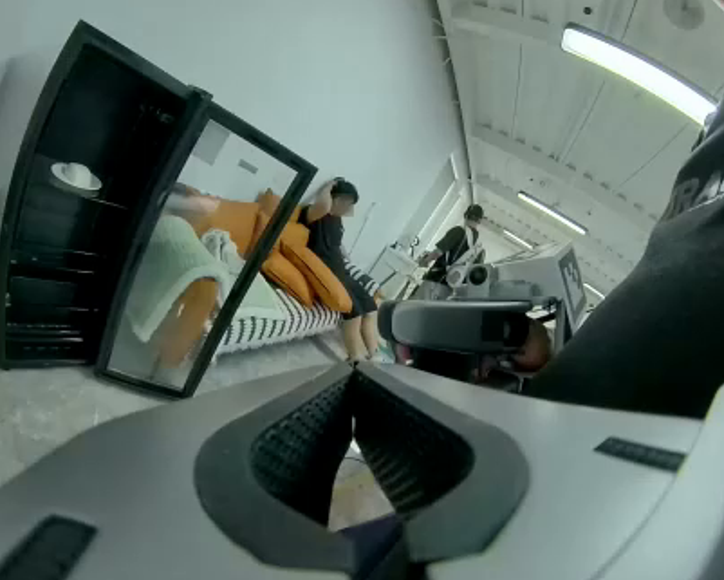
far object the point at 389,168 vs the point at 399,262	The point at 399,262.
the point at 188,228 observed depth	0.71m.
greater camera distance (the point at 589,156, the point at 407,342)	The point at 589,156.
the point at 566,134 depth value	2.39m.
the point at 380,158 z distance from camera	2.32m.
